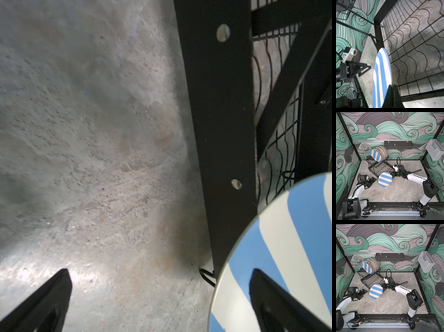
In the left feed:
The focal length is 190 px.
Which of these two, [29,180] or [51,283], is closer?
[51,283]

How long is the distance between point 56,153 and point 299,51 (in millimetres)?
147

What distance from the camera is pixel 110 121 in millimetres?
132

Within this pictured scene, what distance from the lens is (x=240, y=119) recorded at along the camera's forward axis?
0.406 feet

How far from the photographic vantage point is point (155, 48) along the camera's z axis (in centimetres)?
14.7

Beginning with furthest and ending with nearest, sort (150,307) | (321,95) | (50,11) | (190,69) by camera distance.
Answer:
(321,95) > (150,307) > (190,69) > (50,11)

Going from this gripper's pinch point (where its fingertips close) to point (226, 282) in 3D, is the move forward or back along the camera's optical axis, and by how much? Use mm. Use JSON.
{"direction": "forward", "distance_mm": 41}

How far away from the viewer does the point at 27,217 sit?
4.21 inches

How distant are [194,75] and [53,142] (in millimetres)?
104

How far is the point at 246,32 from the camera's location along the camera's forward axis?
0.103m

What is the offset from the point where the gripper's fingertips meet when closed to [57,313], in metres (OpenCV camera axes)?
(-0.045, 0.008, -0.016)

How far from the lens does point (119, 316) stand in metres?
0.163

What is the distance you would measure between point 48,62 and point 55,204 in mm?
78

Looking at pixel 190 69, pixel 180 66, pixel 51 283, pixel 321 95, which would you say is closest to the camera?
pixel 51 283

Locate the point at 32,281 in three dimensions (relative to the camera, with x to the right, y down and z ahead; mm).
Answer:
(-84, 68, 113)

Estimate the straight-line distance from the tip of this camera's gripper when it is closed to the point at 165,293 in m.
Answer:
0.130

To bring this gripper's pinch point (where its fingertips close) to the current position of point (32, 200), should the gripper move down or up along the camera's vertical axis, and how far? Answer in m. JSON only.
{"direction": "up", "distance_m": 0.032}

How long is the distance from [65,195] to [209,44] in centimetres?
12.9

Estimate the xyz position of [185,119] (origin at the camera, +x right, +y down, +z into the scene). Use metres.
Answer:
(0.018, -0.042, 0.180)

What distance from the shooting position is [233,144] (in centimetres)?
13.4

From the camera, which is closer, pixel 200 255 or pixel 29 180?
pixel 29 180

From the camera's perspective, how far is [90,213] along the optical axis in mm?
132

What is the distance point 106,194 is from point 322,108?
0.353 metres

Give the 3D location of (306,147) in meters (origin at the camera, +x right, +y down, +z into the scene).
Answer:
(0.249, -0.030, 0.337)

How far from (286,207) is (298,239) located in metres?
0.035

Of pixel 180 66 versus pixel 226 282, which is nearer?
pixel 226 282

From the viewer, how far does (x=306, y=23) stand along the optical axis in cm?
9.5
